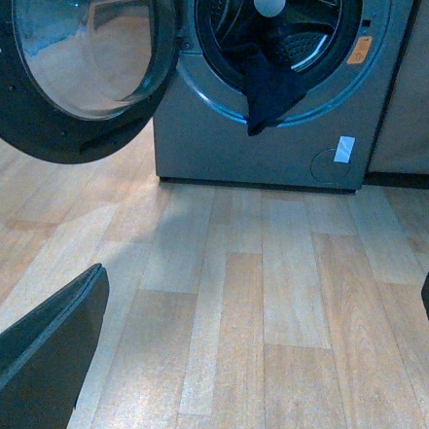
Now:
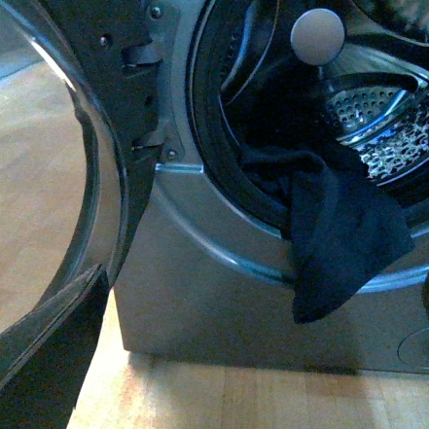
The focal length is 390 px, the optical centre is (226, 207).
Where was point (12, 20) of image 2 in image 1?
moved
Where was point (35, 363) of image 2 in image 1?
on the gripper
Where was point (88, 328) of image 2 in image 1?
on the gripper
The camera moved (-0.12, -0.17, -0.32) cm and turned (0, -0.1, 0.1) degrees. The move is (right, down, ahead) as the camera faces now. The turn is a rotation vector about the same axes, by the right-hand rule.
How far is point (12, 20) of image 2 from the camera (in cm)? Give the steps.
In image 1: it moved, so can't triangulate
Depth: about 22.0 cm
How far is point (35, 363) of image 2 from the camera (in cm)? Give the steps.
In image 1: it moves with the camera, so can't triangulate
Depth: about 6.8 cm
